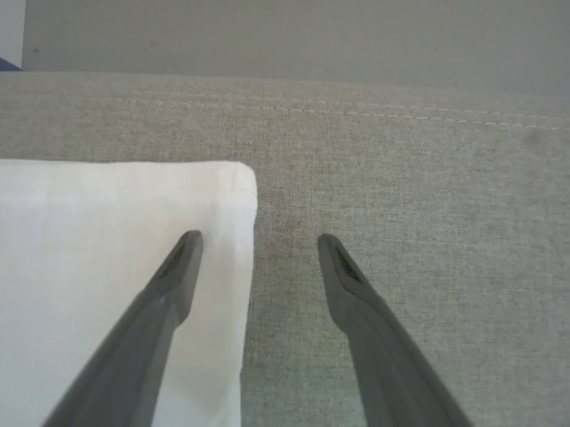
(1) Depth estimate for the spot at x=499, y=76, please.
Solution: 51.6 centimeters.
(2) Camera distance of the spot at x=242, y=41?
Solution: 48.0 centimeters.
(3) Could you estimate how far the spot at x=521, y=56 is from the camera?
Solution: 51.9 centimeters.
